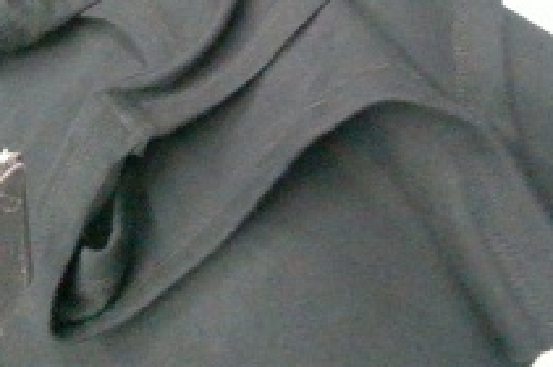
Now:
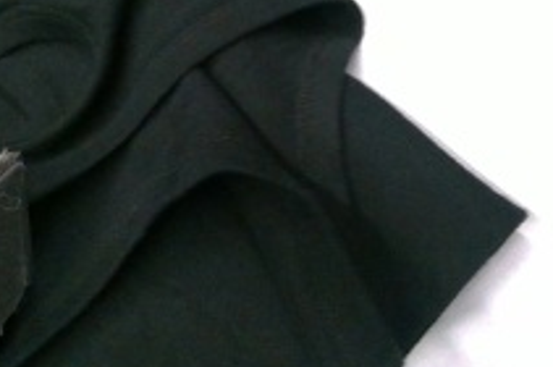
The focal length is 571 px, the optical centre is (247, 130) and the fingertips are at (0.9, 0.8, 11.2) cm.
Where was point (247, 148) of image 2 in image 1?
[408, 76]
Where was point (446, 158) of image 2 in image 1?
out of view
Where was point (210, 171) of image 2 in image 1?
[369, 100]
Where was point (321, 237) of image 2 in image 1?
[494, 173]
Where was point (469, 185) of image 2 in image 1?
out of view
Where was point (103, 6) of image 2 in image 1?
out of view
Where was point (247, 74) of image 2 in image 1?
[395, 3]
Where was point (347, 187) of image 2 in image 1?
[515, 123]
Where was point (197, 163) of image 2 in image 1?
[352, 93]
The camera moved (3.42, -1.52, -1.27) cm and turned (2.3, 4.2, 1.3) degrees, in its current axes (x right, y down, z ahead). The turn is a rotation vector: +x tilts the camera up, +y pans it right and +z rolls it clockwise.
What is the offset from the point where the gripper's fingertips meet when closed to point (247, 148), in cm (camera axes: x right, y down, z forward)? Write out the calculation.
Match in image 1: (408, 76)
Lens distortion: small
Corrected for the turn = (408, 76) rotated by (-2.3, -4.2, -1.3) degrees = (362, 97)
Shift in x = 362 - 247 = 115 px
Pixels from centre = 362 - 247 = 115 px
Depth = (focal length × move right - pixels from centre × move ahead) / shift = (571 × 3.42 - 115 × (-1.27)) / 115 = (1952.82 - (-146.05)) / 115 = 2098.87 / 115 = 18.3 cm
Right of the camera = (x - centre x) × depth / focal length = (247 - 247) × 18.3 / 571 = 0.0 cm
Down from the camera = (y - centre y) × depth / focal length = (148 - 130) × 18.3 / 571 = 0.6 cm
Offset = (right, down, depth) - fingertips = (0.0, 0.6, 18.3) - (0.9, 0.8, 11.2) = (-0.9, -0.2, 7.1) cm
Between the fingers? no
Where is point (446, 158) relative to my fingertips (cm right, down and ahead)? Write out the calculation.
Match in image 1: out of view, so can't triangulate
Depth by eye ≈ 18.1 cm
Right of the camera = (x - centre x) × depth / focal length = (446 - 247) × 18.1 / 571 = 6.3 cm
Down from the camera = (y - centre y) × depth / focal length = (158 - 130) × 18.1 / 571 = 0.9 cm
Offset = (right, down, depth) - fingertips = (6.3, 0.9, 18.1) - (0.9, 0.8, 11.2) = (5.4, 0.1, 6.9) cm
Between the fingers? no
